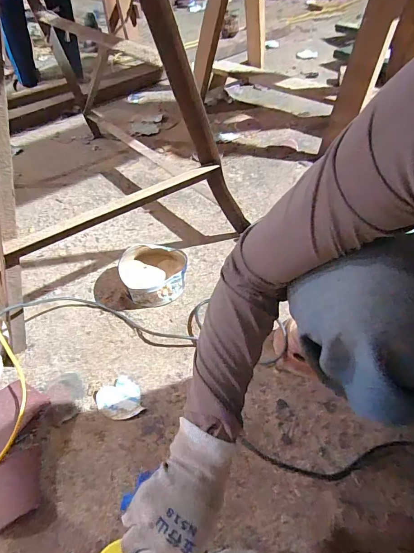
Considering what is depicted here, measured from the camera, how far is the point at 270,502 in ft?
1.68

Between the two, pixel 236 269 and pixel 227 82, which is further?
pixel 227 82

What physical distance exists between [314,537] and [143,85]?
5.727 ft

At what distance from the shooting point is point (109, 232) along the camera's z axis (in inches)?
34.48

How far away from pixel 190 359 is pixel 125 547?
0.35m

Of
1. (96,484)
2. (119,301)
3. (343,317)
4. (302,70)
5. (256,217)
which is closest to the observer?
(343,317)

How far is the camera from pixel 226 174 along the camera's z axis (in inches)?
43.30

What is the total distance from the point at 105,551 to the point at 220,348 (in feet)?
0.87

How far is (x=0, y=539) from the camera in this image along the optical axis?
0.44 meters

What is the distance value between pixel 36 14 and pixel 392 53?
0.99 metres

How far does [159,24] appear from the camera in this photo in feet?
1.64

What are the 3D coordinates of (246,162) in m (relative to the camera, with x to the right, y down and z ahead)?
(0.109, -0.380, 1.135)

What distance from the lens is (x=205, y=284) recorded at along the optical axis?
777mm

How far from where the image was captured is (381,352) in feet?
0.98

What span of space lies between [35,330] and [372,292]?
2.077ft

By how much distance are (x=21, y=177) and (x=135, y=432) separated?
35.99 inches

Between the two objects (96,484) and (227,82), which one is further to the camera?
(227,82)

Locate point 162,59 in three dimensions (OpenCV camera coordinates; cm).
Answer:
(-8.1, -36.4, 54.7)

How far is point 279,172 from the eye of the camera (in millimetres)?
1103

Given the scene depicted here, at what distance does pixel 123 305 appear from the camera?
721 millimetres

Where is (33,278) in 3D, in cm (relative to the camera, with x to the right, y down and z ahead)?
(-43.4, 0.3, 76.2)

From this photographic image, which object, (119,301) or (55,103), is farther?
(55,103)

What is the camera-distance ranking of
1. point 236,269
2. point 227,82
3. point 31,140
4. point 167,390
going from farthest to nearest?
point 227,82 → point 31,140 → point 167,390 → point 236,269
